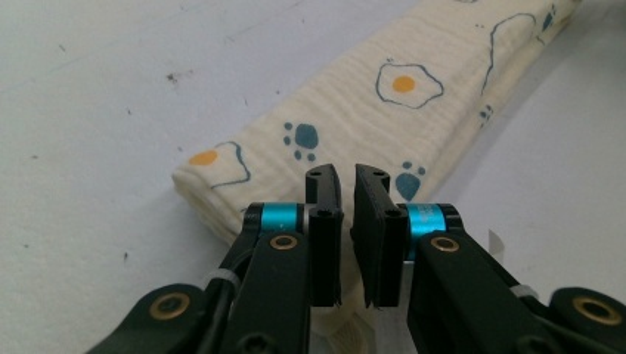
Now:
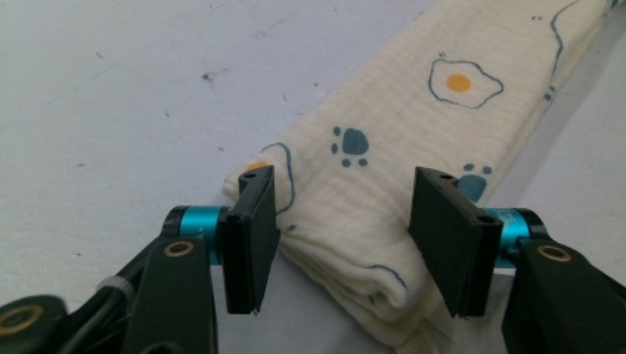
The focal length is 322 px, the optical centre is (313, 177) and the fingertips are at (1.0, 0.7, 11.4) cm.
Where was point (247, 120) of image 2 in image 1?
[208, 122]
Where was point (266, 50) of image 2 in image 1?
[233, 56]
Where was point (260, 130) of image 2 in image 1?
[220, 133]
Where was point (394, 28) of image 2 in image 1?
[356, 43]
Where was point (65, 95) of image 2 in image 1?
[23, 85]
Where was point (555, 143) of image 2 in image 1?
[489, 160]
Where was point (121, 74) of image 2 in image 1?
[85, 69]
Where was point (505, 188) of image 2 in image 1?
[442, 196]
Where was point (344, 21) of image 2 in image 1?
[310, 32]
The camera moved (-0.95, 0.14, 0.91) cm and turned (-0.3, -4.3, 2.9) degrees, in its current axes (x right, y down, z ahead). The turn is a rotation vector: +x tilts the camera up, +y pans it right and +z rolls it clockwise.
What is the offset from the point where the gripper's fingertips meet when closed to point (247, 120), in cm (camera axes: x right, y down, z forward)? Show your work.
Same point in image 1: (208, 122)
Lens distortion: small
Without the rotation = (208, 122) rotated by (0.3, 4.3, -2.9) degrees = (231, 126)
Disparity in x = 231 − 247 = -16 px
Pixels from centre = 231 − 313 = -82 px
Depth = (focal length × move right − pixels from centre × move ahead) ÷ disparity = (322 × (-0.95) − (-82) × 0.91) ÷ (-16) = (-305.9 − (-74.62)) ÷ (-16) = -231.28 ÷ (-16) = 14.5 cm
Right of the camera = (x − centre x) × depth ÷ focal length = (247 − 313) × 14.5 ÷ 322 = -3.0 cm
Down from the camera = (y − centre y) × depth ÷ focal length = (120 − 177) × 14.5 ÷ 322 = -2.6 cm
Offset = (right, down, depth) − fingertips = (-3.0, -2.6, 14.5) − (1.0, 0.7, 11.4) = (-4.0, -3.3, 3.1) cm
Is that point where the fingertips would close? no
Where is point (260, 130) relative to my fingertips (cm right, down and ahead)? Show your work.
Same point in image 1: (220, 133)
Lens distortion: small, but the shift is too small to rely on once the turn is undone
Estimated depth ≈ 14.0 cm
Right of the camera = (x − centre x) × depth ÷ focal length = (260 − 313) × 14.0 ÷ 322 = -2.3 cm
Down from the camera = (y − centre y) × depth ÷ focal length = (130 − 177) × 14.0 ÷ 322 = -2.0 cm
Offset = (right, down, depth) − fingertips = (-2.3, -2.0, 14.0) − (1.0, 0.7, 11.4) = (-3.3, -2.7, 2.6) cm
Is that point where the fingertips would close? no
